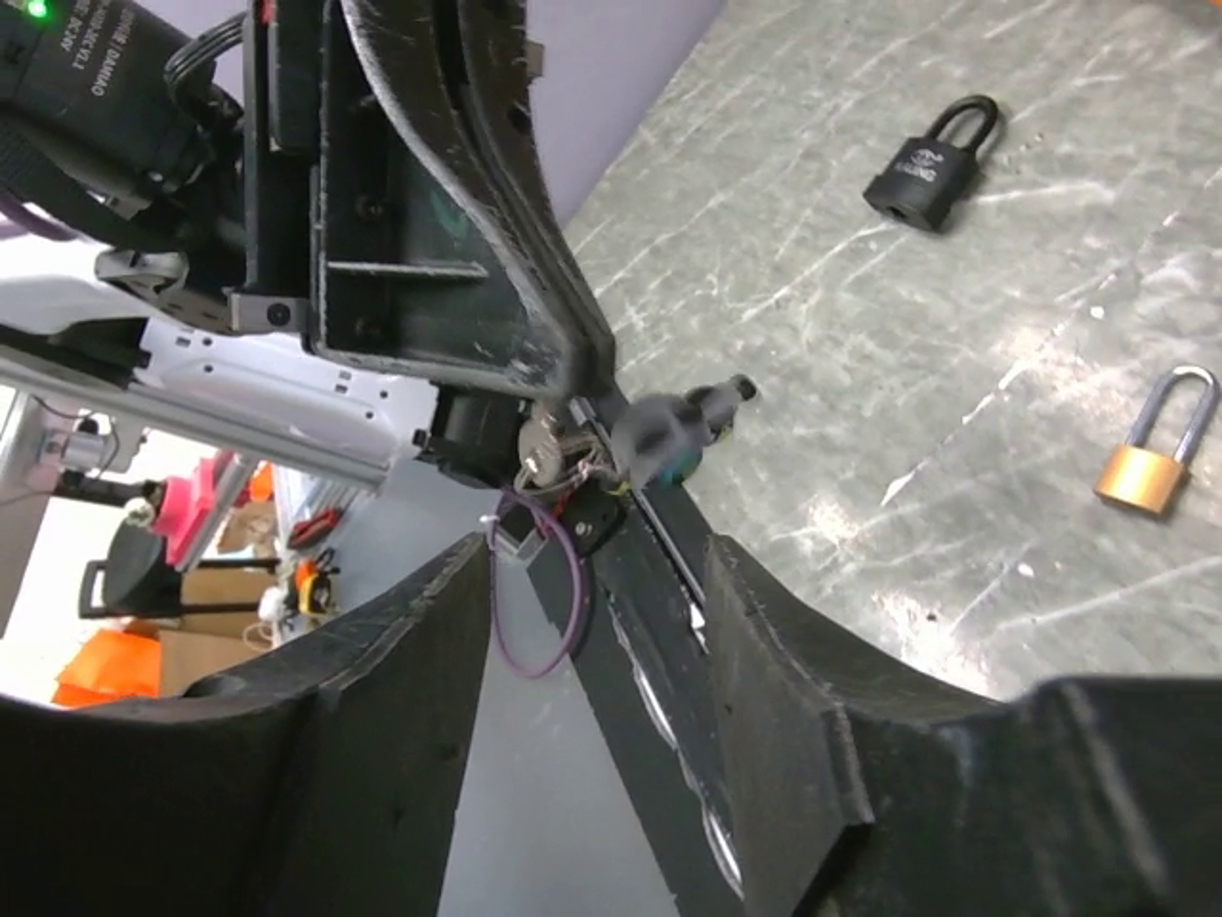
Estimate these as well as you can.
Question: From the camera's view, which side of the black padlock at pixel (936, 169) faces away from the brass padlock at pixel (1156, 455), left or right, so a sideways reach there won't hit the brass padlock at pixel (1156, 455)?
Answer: Left.

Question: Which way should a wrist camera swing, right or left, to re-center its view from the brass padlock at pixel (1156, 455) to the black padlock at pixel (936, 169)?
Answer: Left.

